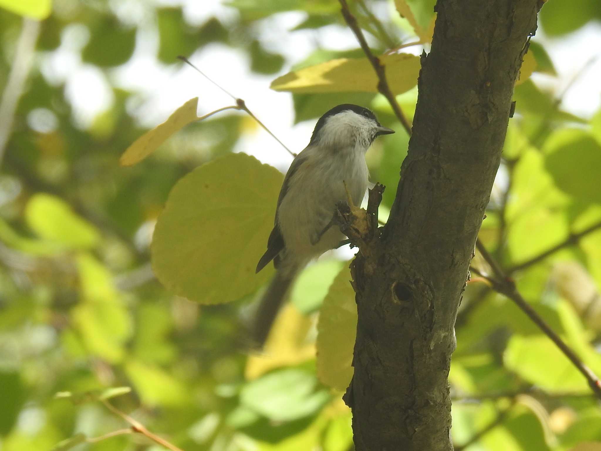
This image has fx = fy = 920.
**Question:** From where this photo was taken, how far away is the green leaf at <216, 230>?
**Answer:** Its depth is about 37.6 centimetres.

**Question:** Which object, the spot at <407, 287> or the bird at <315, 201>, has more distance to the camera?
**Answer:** My answer is the bird at <315, 201>.

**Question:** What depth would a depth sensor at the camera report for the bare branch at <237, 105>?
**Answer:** About 36.4 centimetres.

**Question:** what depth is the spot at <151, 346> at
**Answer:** Approximately 61.4 centimetres.

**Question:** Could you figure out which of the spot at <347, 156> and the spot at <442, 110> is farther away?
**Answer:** The spot at <347, 156>, I'd say.

